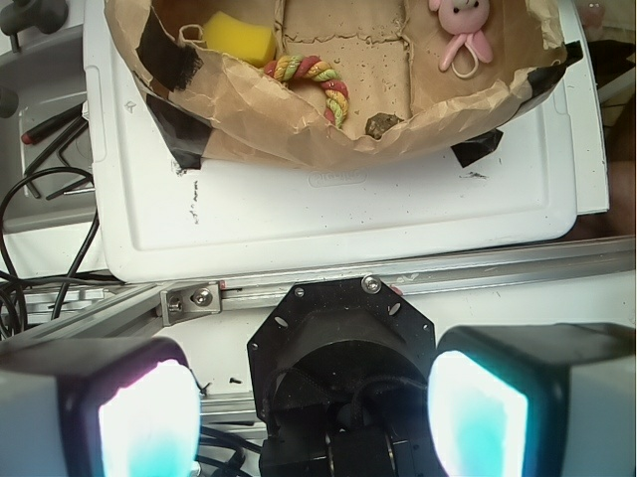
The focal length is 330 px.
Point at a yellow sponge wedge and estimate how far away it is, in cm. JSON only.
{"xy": [251, 44], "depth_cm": 25.7}
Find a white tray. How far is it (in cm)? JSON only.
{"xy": [222, 219], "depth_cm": 30.0}
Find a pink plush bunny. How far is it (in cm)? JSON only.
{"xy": [463, 19], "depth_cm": 25.2}
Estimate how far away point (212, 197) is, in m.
0.300
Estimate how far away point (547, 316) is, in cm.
29.2
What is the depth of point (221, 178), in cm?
29.9
